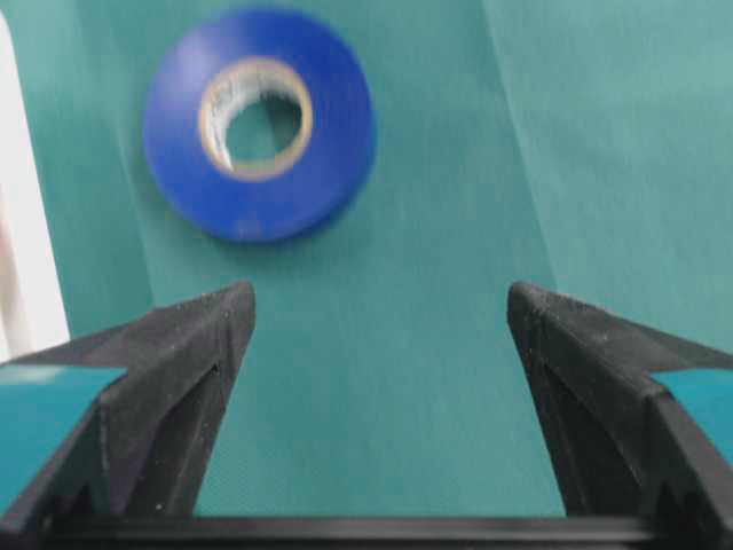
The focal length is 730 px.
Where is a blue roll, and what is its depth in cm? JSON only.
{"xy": [247, 54], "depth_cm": 23.0}
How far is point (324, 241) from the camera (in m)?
0.239
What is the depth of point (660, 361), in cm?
10.5
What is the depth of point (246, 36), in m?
0.230
